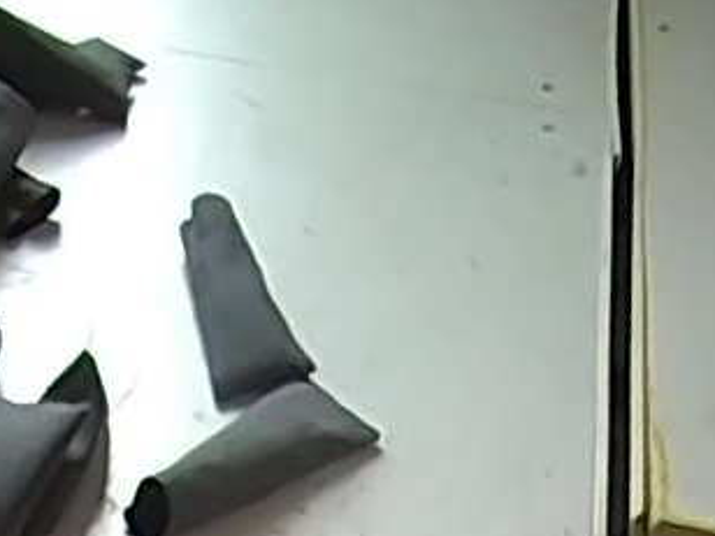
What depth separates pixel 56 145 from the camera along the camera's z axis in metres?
0.72

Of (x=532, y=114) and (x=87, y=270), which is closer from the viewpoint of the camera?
(x=87, y=270)

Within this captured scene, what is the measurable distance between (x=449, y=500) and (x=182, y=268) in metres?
0.18

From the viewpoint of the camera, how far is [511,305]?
650 millimetres

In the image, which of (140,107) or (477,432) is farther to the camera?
(140,107)

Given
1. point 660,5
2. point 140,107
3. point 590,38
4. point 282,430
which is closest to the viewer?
point 282,430

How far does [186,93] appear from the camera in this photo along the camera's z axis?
76.4 cm

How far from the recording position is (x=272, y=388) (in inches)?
23.08

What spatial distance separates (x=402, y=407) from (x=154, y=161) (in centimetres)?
21.8

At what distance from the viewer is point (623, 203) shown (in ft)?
2.45

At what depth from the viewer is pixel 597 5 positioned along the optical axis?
1022mm

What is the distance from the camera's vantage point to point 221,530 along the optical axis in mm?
525

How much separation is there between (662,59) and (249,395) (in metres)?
0.43

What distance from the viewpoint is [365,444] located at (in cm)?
57.0

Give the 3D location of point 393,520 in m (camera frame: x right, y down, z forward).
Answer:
(0.013, 0.097, 0.546)

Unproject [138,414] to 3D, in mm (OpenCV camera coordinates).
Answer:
(-98, 65, 611)

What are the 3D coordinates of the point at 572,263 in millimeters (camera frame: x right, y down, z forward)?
(102, -3, 675)

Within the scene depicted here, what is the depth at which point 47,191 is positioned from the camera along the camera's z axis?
2.179 feet

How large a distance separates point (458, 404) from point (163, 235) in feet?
0.59

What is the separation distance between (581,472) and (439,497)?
0.203ft

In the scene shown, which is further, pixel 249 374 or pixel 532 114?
pixel 532 114

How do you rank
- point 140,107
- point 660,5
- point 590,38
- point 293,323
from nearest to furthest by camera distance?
1. point 293,323
2. point 140,107
3. point 660,5
4. point 590,38

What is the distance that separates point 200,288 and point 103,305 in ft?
0.20
